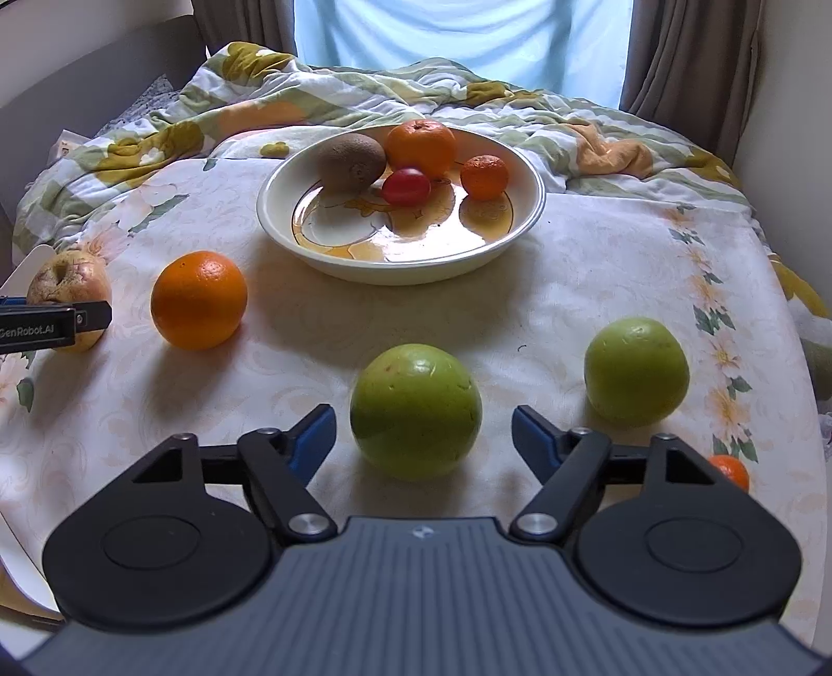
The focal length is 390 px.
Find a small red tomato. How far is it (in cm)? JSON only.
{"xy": [405, 186], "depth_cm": 25.7}
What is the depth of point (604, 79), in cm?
111.2
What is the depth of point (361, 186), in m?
0.27
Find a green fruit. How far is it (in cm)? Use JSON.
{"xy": [417, 407], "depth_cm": 11.2}
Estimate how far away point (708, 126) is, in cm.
92.3
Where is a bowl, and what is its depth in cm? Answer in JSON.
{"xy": [353, 238], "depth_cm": 25.0}
